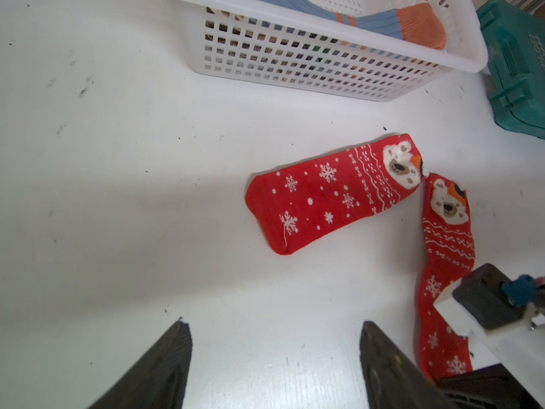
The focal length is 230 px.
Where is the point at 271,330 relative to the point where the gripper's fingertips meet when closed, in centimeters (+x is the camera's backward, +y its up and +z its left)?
(-10.9, -5.6, 0.2)

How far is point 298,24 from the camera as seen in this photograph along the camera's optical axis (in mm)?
167

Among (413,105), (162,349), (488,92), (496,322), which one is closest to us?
(162,349)

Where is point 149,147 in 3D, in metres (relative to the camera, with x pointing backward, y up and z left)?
(-0.214, 0.050, 0.115)

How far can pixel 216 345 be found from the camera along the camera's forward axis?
0.189 meters

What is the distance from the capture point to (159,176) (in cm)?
21.0

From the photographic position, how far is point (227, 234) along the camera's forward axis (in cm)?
21.5

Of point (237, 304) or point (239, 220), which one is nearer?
point (237, 304)

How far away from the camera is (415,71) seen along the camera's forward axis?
0.823 ft

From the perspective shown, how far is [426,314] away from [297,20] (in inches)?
11.64

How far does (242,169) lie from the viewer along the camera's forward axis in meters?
0.237

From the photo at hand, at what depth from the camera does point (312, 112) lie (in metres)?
0.286

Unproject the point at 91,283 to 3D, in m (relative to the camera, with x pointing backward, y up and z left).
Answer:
(-0.175, -0.056, 0.137)

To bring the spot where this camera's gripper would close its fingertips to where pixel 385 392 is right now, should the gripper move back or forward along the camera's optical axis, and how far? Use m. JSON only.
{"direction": "back", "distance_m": 0.021}

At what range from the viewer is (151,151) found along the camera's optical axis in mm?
214

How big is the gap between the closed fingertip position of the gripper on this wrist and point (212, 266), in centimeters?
12.1

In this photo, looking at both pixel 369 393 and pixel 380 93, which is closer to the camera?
pixel 369 393

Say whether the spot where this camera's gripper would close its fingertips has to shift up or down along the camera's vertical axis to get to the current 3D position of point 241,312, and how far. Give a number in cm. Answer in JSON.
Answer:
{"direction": "down", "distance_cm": 3.9}

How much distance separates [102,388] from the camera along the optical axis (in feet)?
0.527

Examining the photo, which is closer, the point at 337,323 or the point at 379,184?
the point at 337,323

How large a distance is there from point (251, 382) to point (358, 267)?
0.476ft

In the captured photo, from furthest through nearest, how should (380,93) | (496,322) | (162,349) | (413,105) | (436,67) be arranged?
(413,105) → (380,93) → (436,67) → (496,322) → (162,349)

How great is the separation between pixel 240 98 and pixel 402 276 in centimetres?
26.6

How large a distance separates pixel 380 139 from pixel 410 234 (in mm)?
123

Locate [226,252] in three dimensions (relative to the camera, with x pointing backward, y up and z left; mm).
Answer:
(-210, -41, 42)

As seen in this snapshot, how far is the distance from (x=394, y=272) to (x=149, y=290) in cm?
25.0

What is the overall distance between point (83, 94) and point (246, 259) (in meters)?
0.205
